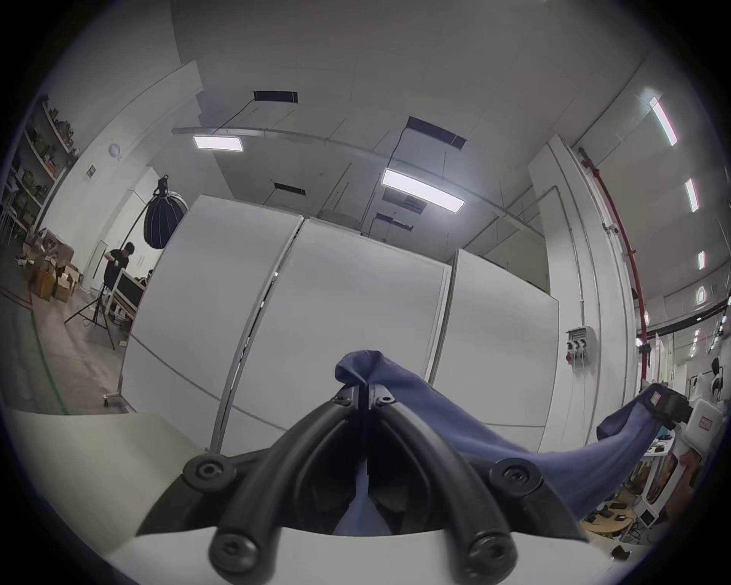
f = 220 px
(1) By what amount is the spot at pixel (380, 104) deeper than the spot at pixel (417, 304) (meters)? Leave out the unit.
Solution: 1.88
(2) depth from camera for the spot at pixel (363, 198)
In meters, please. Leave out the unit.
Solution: 6.08
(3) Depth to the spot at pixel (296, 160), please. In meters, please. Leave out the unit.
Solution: 5.17
